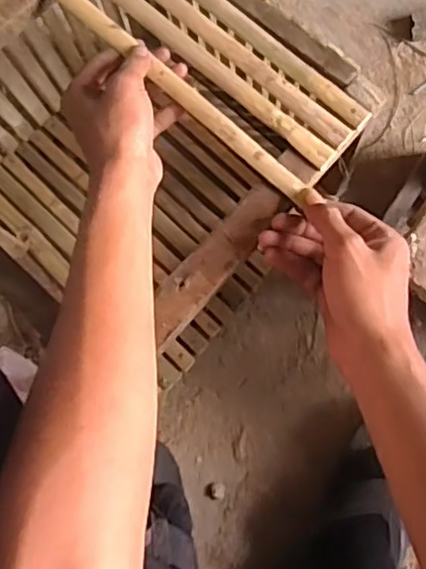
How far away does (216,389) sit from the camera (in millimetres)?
730

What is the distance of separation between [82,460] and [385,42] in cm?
65.3

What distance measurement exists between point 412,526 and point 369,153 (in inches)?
19.11

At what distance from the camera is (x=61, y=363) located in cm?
37.8

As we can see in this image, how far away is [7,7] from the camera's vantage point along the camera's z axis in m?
0.510

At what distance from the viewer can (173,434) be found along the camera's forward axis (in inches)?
28.34

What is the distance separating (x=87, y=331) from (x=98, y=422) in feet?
0.173

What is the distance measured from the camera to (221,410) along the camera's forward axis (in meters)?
0.725

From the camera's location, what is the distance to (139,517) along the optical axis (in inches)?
14.78

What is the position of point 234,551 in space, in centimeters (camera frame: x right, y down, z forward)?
(2.5, 25.8, 69.4)

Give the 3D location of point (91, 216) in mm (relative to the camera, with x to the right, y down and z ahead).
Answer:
(-80, -47, 424)

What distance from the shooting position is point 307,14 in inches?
31.00

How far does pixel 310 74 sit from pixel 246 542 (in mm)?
472

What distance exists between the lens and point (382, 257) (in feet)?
1.399

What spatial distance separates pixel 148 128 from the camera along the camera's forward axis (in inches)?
17.74

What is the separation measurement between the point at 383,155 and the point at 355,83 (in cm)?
28.9

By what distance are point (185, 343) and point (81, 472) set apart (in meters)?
0.342

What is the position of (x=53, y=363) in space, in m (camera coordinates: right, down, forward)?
(-0.089, 0.041, 0.381)
